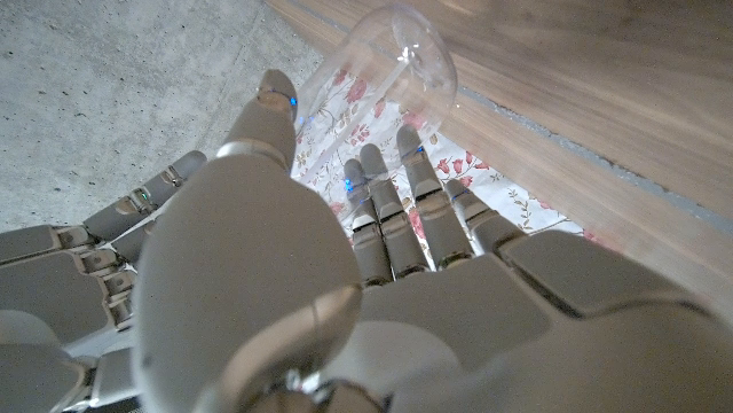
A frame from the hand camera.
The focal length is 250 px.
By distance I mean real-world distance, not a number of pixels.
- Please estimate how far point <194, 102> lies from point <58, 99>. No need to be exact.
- 23 cm
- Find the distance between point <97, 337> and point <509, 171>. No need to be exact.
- 48 cm
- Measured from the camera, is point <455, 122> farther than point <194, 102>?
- no
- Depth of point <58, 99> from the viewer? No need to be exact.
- 50 cm
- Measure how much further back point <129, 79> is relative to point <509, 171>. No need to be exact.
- 15 cm
